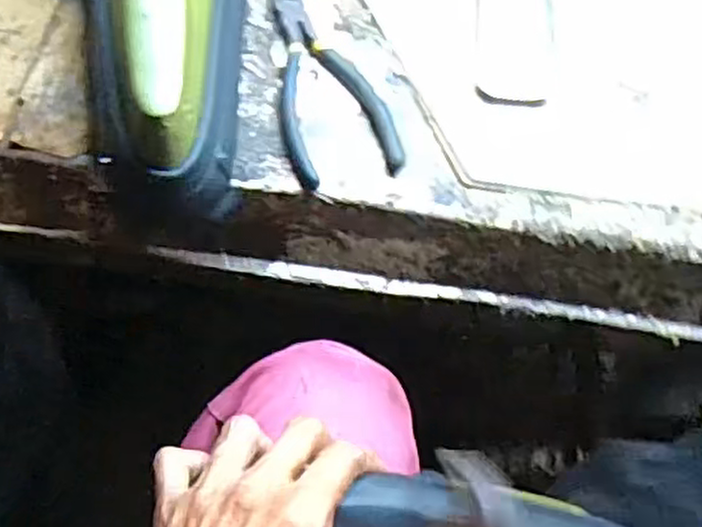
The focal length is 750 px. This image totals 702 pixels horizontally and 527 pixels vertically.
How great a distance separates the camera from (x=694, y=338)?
514 millimetres

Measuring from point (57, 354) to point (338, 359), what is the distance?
0.447m

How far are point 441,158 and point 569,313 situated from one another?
0.131m

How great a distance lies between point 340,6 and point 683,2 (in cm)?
23.7

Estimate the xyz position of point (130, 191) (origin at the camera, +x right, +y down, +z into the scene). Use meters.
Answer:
(-0.141, -0.045, 0.464)

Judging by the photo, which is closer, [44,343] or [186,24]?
[186,24]

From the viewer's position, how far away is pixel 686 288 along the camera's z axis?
20.27 inches

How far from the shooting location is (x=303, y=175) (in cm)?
45.2

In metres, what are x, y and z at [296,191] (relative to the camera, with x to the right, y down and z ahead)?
(-0.034, -0.043, 0.454)

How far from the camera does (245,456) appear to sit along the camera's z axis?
14.48 inches

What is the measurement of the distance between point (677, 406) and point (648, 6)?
0.686 meters

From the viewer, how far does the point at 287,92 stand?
47.1 cm

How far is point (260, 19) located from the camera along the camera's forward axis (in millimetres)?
504

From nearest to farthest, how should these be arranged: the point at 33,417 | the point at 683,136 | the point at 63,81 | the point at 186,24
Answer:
the point at 186,24 < the point at 63,81 < the point at 683,136 < the point at 33,417

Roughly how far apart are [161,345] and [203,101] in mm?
553

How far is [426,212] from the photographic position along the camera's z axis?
0.463 m

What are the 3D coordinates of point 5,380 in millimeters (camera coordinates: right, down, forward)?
(-377, 128, 779)

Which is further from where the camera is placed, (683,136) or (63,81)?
(683,136)

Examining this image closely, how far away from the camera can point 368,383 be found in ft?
1.609

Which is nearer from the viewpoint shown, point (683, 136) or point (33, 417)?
point (683, 136)

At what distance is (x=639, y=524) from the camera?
0.470m

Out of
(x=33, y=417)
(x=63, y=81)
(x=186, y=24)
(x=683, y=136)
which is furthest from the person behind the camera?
(x=33, y=417)

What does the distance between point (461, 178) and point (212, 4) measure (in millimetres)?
183
